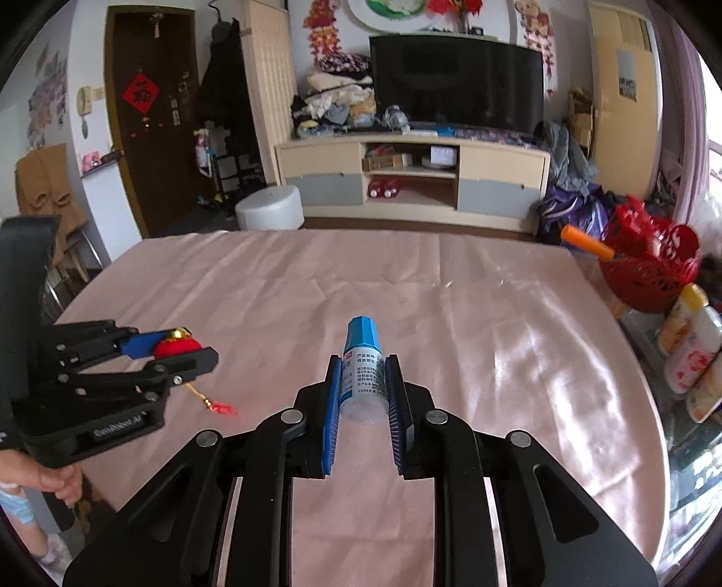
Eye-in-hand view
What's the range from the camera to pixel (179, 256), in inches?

19.0 inches

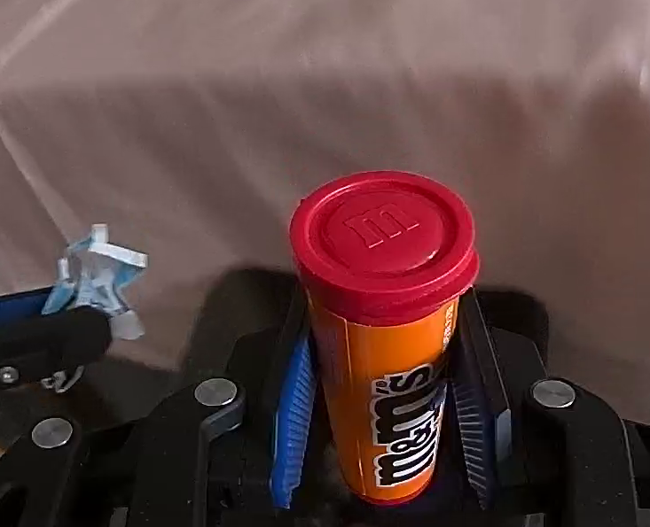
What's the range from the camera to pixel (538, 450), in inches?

2.9 inches

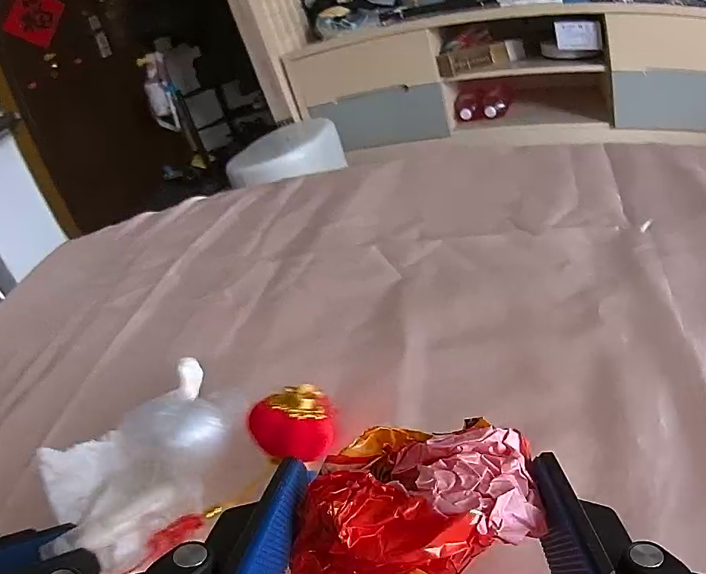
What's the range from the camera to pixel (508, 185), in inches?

13.2 inches

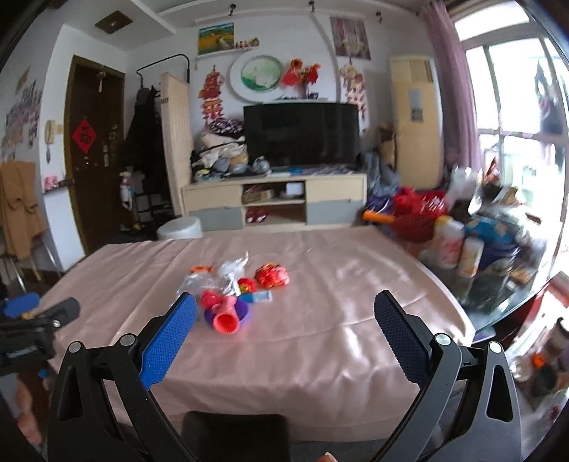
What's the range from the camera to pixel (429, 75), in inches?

47.4 inches

